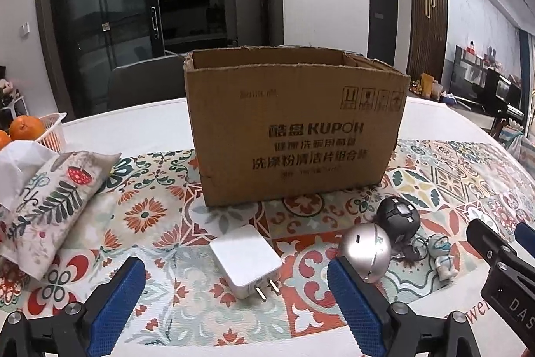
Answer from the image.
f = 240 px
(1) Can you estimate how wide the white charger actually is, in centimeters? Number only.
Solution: 4.5
